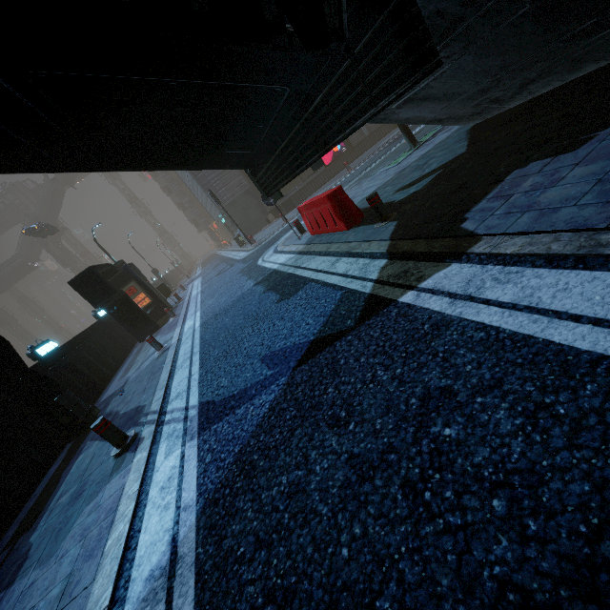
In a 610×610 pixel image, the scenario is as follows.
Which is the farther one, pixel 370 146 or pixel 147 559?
pixel 370 146

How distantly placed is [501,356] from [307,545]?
1.70 metres

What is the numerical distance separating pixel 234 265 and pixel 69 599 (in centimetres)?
1444

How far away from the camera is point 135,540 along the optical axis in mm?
2902

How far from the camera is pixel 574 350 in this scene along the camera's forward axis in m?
1.76

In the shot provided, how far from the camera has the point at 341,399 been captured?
265 cm

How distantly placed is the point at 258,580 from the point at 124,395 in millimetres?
7651

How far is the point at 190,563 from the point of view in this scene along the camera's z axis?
225 centimetres

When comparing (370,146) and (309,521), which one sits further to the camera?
(370,146)

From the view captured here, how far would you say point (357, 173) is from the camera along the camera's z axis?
14.9 m

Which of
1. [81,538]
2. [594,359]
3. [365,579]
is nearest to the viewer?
[365,579]

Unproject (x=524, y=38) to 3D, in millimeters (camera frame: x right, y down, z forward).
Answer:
(3025, -3668, 4199)

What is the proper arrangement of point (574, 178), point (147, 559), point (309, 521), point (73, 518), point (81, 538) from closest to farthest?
point (309, 521), point (147, 559), point (574, 178), point (81, 538), point (73, 518)

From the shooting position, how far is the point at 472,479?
1.56 m

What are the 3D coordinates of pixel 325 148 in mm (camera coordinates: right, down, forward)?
(249, -1909, 3713)

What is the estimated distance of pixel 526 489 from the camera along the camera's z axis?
1394 millimetres

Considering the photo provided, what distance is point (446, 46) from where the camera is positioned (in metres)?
4.21

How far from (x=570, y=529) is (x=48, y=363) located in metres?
12.1

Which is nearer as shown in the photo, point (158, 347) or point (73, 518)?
point (73, 518)

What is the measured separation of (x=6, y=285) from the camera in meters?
50.8

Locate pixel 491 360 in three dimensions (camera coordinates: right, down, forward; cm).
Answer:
(125, 37, 204)

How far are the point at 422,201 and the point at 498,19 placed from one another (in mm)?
2359

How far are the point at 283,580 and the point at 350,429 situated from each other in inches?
38.4
